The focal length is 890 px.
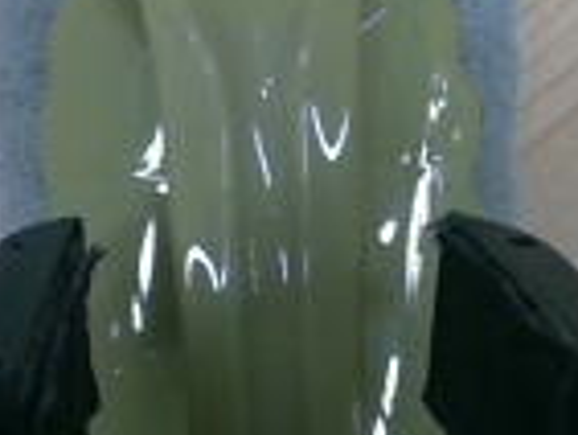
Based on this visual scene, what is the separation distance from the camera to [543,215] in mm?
158

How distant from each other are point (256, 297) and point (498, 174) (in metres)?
0.072

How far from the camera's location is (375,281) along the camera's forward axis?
10.4cm

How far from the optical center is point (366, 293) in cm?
10.3

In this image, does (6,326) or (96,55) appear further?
(96,55)

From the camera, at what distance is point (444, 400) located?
9.8cm

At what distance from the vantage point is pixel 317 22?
9.5cm

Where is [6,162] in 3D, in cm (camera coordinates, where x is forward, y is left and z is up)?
(14.8, 4.9, 1.0)

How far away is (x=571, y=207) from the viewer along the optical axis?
158 millimetres

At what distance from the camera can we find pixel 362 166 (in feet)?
0.332

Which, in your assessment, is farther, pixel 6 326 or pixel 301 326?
pixel 301 326

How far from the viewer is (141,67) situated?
0.323 ft

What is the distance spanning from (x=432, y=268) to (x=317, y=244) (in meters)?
0.019

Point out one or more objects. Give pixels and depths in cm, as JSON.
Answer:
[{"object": "oval scrubber", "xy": [256, 256], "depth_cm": 9.5}]

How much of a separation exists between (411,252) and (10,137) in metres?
0.077

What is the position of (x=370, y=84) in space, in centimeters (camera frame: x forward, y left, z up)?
(10.1, -0.9, 1.5)

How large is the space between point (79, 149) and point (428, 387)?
49 millimetres
